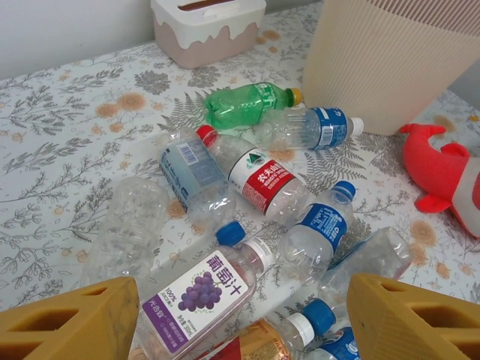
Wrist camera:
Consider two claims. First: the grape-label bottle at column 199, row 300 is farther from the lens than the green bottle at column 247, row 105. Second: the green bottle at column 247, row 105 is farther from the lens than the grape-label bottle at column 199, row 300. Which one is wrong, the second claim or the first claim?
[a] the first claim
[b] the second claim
a
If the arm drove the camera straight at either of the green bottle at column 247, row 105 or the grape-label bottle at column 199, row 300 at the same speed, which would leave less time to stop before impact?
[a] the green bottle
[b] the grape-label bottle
b
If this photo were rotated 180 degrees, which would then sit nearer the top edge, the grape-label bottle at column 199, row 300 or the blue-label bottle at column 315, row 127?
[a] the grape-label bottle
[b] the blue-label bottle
a
